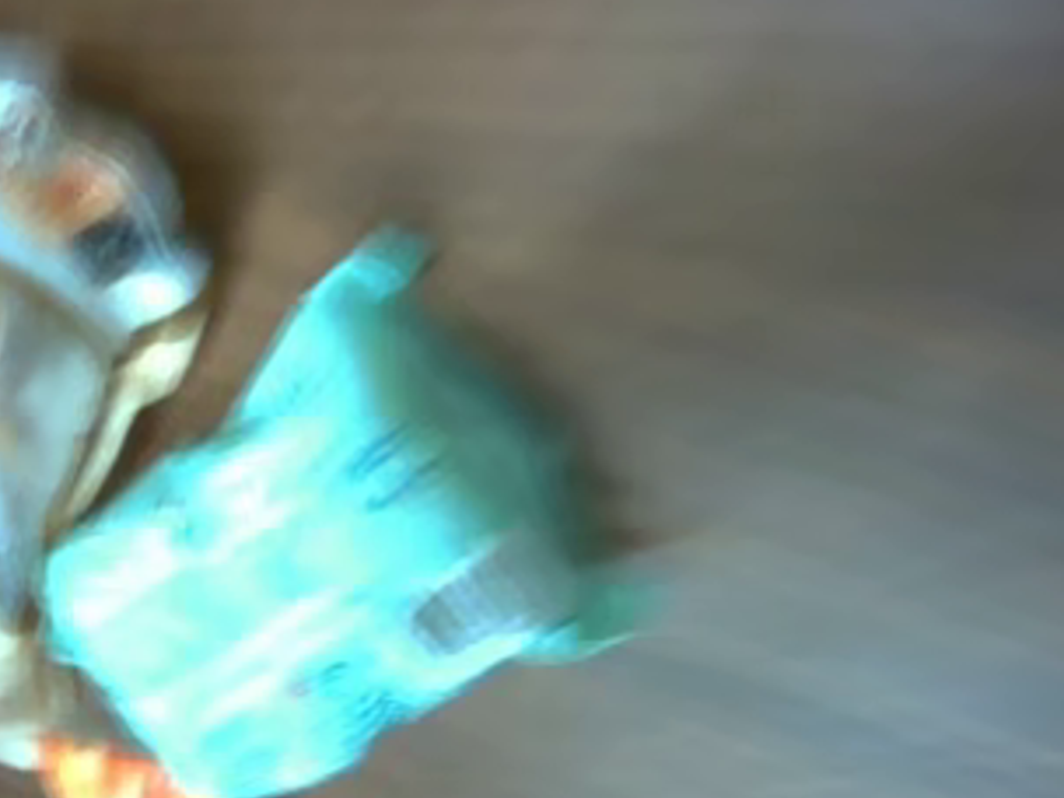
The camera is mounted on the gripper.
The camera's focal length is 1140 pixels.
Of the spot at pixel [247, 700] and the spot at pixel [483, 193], the spot at pixel [247, 700] is higher.
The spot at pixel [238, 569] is 2.4 centimeters above the work surface.
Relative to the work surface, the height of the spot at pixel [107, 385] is 1.6 centimeters.
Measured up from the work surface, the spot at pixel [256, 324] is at 0.0 centimeters.
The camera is 17.3 centimeters above the work surface.
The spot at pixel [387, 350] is 1.7 centimeters above the work surface.
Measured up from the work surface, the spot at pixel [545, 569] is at 1.9 centimeters.
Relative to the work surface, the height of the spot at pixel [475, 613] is 2.7 centimeters.
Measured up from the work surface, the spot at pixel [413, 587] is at 2.8 centimeters.
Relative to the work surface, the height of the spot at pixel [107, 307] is 1.8 centimeters.
